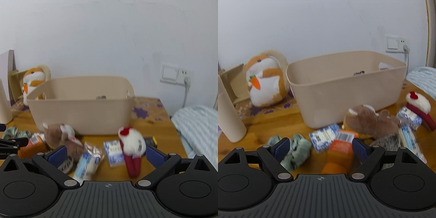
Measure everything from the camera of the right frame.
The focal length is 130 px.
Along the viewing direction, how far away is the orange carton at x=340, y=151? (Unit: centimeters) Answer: 17.2 cm
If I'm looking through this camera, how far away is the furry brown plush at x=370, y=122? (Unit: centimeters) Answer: 20.5 cm
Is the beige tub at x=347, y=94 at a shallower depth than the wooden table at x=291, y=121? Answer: yes
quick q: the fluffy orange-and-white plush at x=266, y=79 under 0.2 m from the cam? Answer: no
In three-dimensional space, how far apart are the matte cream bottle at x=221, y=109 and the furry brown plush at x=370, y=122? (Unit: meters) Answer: 0.314 m
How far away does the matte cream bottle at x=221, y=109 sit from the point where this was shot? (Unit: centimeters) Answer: 20.9 cm
